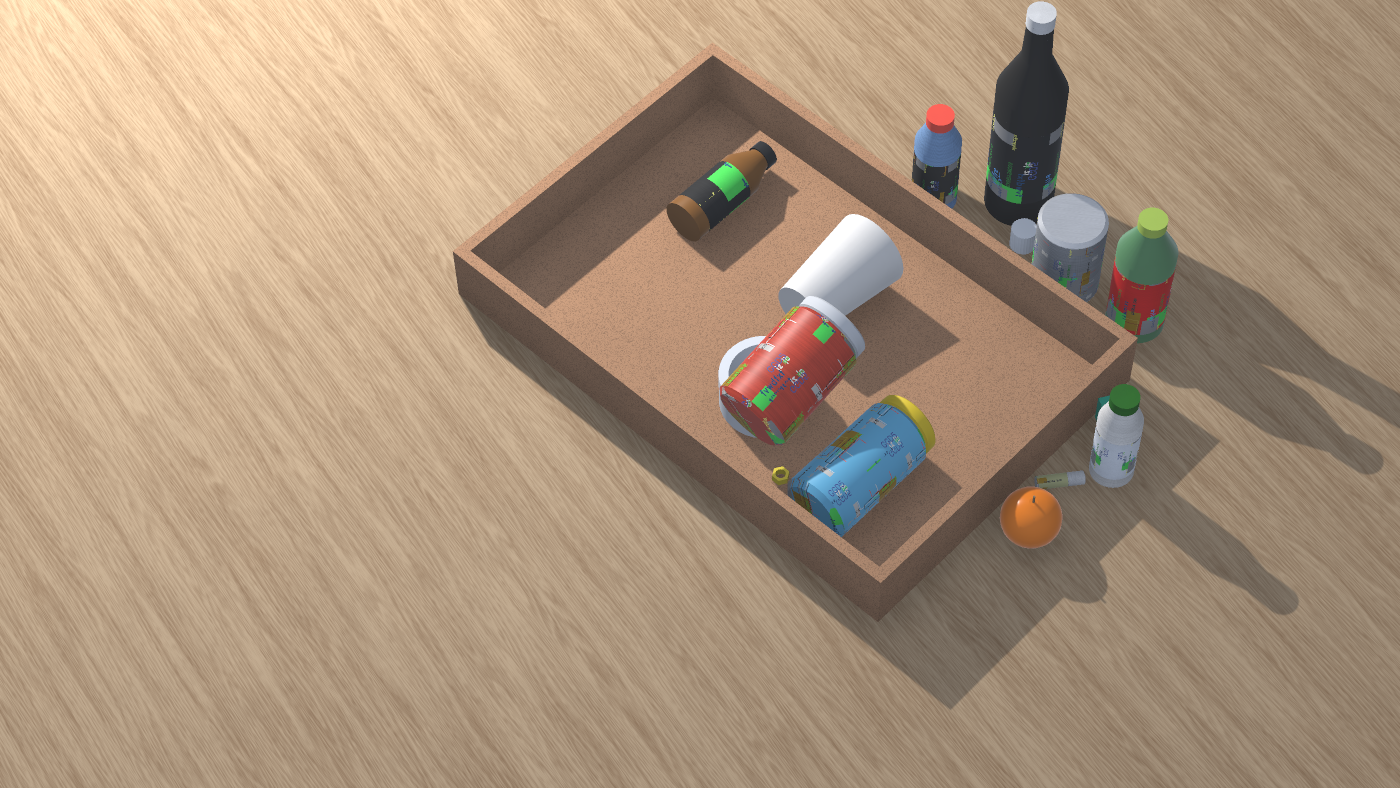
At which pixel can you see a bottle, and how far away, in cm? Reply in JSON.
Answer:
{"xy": [938, 155], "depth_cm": 299.8}

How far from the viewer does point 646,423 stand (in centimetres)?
288.6

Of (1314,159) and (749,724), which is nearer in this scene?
(749,724)

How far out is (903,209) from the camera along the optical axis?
3.03 metres

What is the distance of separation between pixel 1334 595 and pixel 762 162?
2.544ft

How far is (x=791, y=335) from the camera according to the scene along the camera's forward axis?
9.215 ft

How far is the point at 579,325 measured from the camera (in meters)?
3.00

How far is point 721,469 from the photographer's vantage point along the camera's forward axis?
111.18 inches

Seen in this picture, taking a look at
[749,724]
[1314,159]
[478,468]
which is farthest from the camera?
[1314,159]

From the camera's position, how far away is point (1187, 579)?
280.8cm

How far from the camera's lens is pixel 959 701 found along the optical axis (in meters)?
2.73

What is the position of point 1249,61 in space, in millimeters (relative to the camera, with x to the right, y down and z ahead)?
(626, -379, 3200)

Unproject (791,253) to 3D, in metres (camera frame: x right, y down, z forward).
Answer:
(0.099, -0.152, 3.048)

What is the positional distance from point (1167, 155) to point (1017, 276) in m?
0.29

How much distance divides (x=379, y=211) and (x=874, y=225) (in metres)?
0.55

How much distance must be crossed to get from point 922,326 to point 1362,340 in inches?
18.30

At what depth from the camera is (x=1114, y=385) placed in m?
2.92

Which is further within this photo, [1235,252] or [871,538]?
[1235,252]
